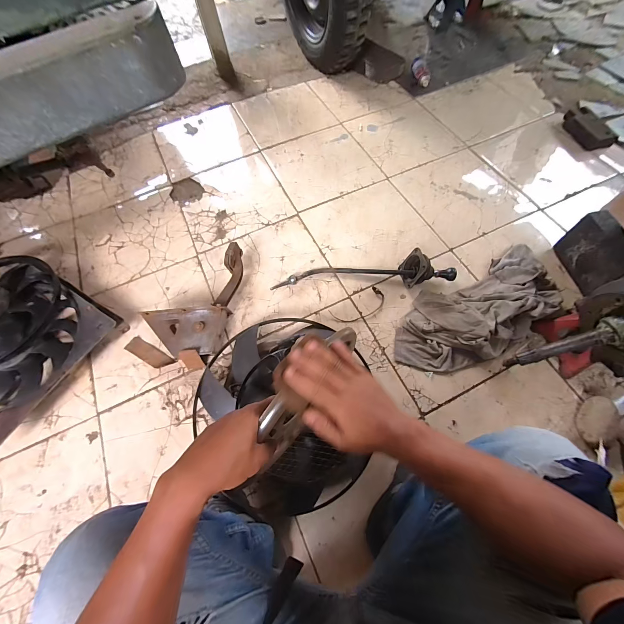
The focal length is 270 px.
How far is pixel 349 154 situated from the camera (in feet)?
3.667

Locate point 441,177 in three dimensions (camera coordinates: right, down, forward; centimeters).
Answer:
(51.1, -53.0, 105.5)

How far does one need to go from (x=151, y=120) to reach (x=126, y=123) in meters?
0.119

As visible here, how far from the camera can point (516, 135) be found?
1.106 metres

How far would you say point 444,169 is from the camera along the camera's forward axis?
1068 mm

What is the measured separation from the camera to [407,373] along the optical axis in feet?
2.502

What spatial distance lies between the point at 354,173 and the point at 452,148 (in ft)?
1.402

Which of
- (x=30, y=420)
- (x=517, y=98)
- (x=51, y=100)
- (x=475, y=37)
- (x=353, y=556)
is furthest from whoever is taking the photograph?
(x=475, y=37)

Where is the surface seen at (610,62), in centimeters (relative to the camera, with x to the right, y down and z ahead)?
(136.5, -113.9, 122.4)

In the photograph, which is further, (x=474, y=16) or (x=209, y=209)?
(x=474, y=16)

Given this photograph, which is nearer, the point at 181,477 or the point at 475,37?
the point at 181,477

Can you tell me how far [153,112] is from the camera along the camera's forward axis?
125.9 cm

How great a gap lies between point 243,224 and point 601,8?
2142mm

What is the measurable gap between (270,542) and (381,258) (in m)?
0.813

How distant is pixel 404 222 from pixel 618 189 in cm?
83.1

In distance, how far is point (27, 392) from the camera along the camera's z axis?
28.74 inches

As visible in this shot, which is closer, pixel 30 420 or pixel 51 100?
pixel 51 100

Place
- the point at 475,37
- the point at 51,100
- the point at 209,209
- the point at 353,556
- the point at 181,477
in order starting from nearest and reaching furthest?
1. the point at 181,477
2. the point at 51,100
3. the point at 353,556
4. the point at 209,209
5. the point at 475,37

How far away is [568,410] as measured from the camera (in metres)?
0.695

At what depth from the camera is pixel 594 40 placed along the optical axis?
1283mm

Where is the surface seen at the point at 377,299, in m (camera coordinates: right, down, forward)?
(0.213, -0.040, 0.864)

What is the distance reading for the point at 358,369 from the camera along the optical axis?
35.2 centimetres

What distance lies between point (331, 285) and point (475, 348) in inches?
18.07
